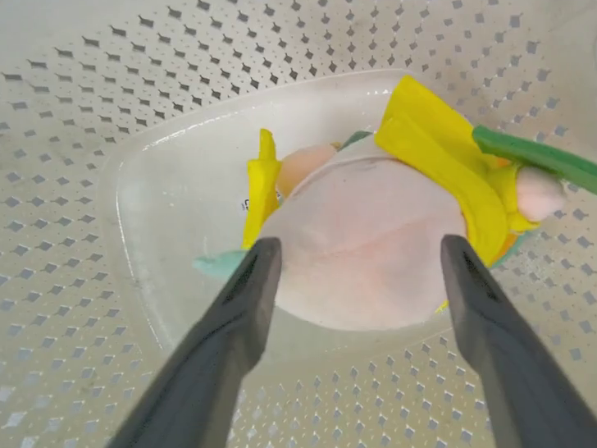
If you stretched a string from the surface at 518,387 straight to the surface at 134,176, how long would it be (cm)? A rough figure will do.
The surface at 518,387 and the surface at 134,176 are 29cm apart.
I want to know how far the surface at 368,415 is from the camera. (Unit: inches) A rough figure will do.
The depth of the surface at 368,415 is 8in.
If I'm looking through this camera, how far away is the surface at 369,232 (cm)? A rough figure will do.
Looking through the camera, the surface at 369,232 is about 12cm away.
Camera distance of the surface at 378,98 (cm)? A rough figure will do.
In camera coordinates, the surface at 378,98 has a depth of 27cm.
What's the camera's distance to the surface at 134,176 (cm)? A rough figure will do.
From the lens, the surface at 134,176 is about 30cm away.
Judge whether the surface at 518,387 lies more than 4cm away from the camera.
yes
